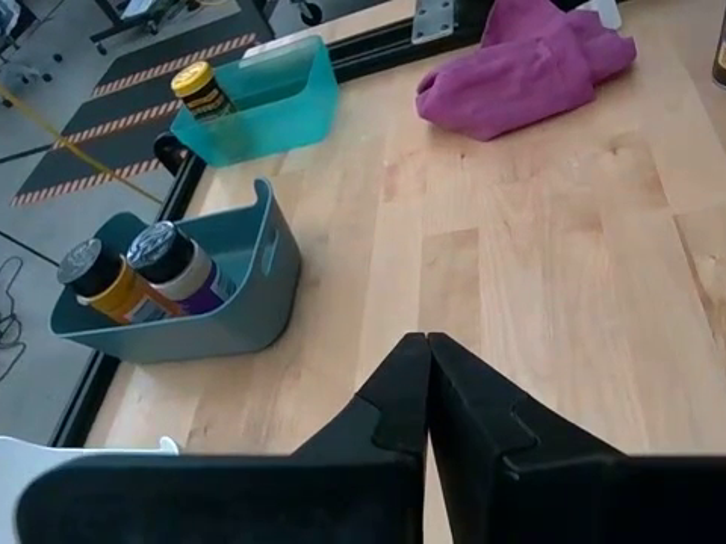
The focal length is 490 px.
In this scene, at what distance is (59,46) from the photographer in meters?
4.702

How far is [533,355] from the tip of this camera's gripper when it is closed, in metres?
0.240

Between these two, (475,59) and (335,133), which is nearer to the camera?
(475,59)

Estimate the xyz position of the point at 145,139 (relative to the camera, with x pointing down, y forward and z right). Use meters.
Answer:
(-0.756, 2.835, -1.239)

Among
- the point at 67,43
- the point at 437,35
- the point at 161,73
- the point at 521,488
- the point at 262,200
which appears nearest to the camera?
the point at 521,488

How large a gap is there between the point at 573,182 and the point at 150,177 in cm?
252.0

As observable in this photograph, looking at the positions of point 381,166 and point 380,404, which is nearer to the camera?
point 380,404

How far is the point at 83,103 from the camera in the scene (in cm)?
359.1

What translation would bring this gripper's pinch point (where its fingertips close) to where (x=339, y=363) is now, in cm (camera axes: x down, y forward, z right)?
(5.0, 27.0, -3.1)

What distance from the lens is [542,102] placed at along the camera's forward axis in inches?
17.31

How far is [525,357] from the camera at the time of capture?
0.325 metres

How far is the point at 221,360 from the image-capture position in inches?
16.88

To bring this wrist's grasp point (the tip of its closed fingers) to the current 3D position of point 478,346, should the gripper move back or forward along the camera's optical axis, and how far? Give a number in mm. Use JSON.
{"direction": "forward", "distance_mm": 234}

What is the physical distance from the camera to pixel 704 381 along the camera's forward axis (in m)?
0.274

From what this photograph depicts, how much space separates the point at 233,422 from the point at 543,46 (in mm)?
420

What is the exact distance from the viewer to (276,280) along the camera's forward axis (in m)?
0.401

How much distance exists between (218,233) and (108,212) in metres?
2.327

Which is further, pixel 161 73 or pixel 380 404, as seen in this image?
pixel 161 73

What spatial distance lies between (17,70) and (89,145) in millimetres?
2472

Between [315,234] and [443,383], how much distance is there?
40.3 centimetres

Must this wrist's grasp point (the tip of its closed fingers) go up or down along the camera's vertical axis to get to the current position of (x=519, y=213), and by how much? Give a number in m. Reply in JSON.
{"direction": "up", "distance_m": 0.068}

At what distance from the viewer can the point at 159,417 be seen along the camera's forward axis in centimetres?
41.7

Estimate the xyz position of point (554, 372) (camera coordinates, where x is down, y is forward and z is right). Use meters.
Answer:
(0.065, 0.311, 0.123)

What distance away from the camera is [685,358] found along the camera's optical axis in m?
0.286

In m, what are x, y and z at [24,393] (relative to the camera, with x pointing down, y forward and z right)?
(0.468, 1.901, -1.298)

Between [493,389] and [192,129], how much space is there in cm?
57.4

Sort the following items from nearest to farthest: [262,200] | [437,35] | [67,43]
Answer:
1. [262,200]
2. [437,35]
3. [67,43]
